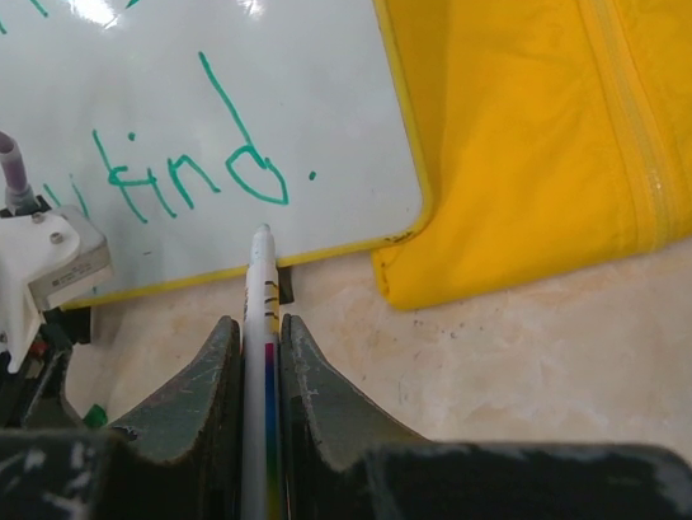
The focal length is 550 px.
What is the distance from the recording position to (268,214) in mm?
308

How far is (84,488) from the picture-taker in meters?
0.030

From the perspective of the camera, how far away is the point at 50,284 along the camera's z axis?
226mm

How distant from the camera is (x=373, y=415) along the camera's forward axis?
0.082m

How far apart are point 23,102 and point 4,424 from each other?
172mm

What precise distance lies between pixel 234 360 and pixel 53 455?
0.243 ft

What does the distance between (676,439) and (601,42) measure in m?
0.194

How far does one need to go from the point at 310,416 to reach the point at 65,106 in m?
0.275

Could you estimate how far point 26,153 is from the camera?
0.300 m

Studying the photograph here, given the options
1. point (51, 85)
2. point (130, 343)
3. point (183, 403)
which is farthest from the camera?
point (130, 343)

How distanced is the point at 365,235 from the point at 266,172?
0.065 m

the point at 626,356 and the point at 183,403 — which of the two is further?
the point at 626,356

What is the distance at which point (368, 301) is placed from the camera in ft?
1.084

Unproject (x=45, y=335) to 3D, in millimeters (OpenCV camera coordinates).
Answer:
(-145, 36, 249)

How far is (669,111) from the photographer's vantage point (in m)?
0.276

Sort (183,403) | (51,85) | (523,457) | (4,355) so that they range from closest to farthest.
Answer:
(523,457), (183,403), (4,355), (51,85)

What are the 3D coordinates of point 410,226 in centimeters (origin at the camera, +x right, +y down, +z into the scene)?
(3.4, -1.8, 30.3)

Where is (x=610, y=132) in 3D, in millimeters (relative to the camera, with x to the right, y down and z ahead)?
(126, -61, 279)

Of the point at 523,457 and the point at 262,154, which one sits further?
the point at 262,154

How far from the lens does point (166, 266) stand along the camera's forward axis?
1.093 feet

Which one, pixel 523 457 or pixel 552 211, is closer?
pixel 523 457

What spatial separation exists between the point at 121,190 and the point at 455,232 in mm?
190

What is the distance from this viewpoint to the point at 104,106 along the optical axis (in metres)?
0.281
